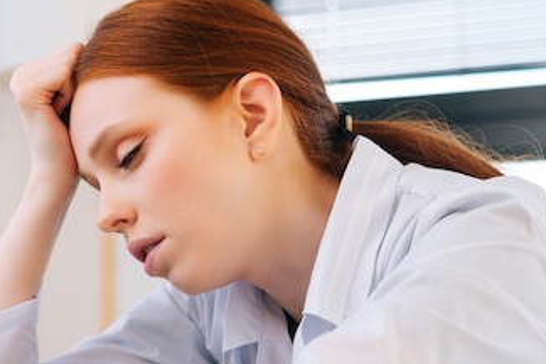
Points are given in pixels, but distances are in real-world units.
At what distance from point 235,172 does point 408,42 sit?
1.57 metres

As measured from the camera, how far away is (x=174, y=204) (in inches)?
46.0

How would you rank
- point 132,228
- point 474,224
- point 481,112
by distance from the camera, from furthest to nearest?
point 481,112
point 132,228
point 474,224

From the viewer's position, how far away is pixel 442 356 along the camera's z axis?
0.81 m

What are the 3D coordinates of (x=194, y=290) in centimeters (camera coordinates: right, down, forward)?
(-7, 10, 121)

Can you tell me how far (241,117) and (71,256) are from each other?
1644 millimetres

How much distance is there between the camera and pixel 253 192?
1.21 metres

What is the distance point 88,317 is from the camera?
280cm

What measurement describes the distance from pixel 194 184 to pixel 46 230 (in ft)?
0.80

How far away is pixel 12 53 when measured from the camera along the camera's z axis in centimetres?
232

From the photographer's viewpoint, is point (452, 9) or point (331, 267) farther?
point (452, 9)

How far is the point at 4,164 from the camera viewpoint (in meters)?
2.82

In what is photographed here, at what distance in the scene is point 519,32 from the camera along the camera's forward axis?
260 centimetres

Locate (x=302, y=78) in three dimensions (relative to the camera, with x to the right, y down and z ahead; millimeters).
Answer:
(30, -104, 1286)

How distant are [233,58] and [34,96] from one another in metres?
0.22

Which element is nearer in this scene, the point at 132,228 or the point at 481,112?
the point at 132,228

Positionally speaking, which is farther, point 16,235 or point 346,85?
point 346,85

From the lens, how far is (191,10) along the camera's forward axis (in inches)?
47.9

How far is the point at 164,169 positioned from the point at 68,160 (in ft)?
0.73

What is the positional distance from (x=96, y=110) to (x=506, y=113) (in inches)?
59.9

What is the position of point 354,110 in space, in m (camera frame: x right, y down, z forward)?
(0.17, -0.15, 2.73)

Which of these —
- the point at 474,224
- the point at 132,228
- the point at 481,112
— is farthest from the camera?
the point at 481,112

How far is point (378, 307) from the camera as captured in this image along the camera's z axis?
839 mm
